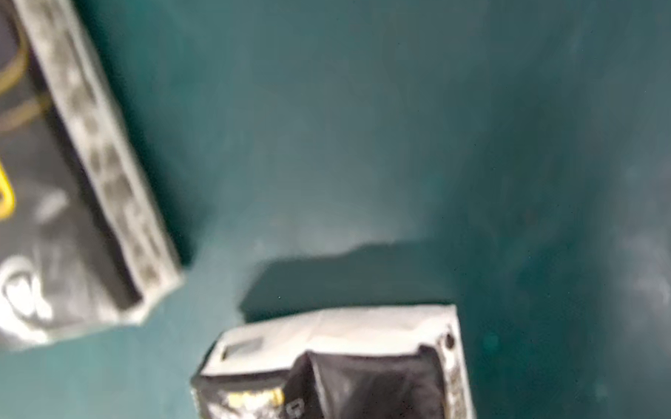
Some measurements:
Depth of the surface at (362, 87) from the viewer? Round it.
9 cm
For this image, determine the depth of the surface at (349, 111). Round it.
9 cm
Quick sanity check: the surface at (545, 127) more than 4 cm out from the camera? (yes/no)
yes
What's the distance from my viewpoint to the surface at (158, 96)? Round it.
10 cm
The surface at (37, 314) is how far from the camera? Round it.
10 cm
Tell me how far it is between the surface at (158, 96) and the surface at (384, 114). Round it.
5 cm
